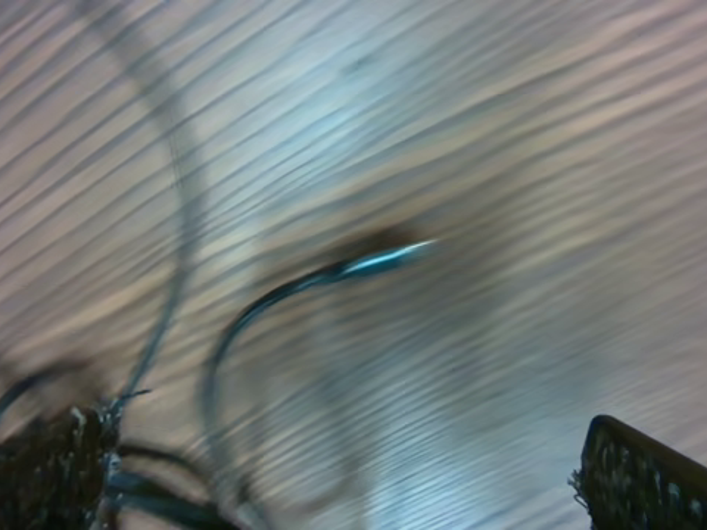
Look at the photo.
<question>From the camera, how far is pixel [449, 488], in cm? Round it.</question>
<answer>21 centimeters</answer>
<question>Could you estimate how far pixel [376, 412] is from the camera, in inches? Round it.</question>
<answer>8 inches</answer>
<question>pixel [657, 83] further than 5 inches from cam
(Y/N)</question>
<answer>Y</answer>
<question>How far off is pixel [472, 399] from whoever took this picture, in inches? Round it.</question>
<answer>8 inches</answer>
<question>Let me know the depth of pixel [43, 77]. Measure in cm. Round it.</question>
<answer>19 centimeters</answer>
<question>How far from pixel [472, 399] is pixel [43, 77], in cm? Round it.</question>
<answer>22 centimeters</answer>
